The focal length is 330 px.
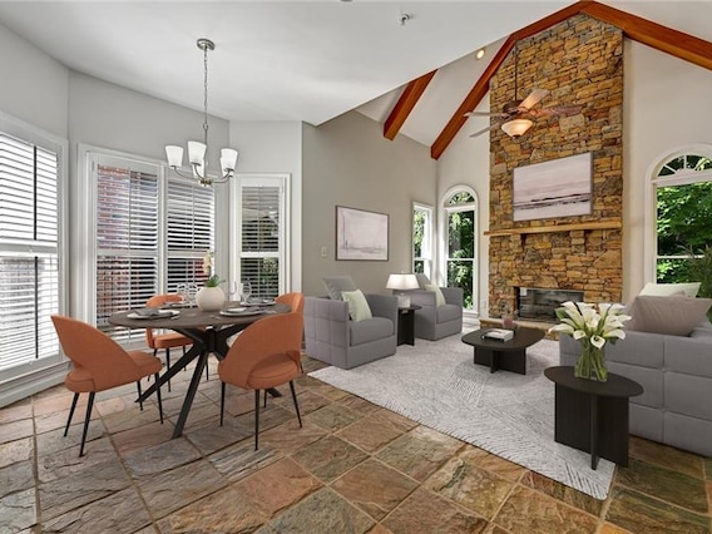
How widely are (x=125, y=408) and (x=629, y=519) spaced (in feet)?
10.7

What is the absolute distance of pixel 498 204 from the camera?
588cm

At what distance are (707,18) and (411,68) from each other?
314 centimetres

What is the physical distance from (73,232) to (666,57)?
7500mm

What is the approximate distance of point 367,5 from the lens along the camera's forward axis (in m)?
2.53

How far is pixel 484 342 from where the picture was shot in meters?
3.31

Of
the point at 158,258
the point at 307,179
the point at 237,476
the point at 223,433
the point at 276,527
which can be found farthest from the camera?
the point at 307,179

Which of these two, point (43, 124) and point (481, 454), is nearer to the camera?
point (481, 454)

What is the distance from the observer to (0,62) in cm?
274

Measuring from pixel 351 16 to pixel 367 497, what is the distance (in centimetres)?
327

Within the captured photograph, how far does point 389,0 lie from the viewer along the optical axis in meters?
2.48

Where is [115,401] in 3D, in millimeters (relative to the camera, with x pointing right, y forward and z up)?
(-1992, 2772, -1117)

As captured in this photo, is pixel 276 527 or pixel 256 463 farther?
pixel 256 463

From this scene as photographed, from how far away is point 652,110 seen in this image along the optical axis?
15.0ft

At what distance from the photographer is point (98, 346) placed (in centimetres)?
197

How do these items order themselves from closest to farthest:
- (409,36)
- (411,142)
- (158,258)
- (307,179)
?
(409,36) < (158,258) < (307,179) < (411,142)

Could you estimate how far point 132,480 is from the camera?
1772 mm

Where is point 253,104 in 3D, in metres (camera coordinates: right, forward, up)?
(-1.27, 4.17, 2.02)

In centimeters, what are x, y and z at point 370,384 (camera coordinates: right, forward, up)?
(13, 313, -109)

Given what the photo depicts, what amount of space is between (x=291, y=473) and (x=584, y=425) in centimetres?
174

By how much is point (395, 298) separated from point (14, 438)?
3.42 meters

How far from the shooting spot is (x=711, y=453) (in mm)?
1954

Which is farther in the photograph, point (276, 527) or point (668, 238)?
point (668, 238)
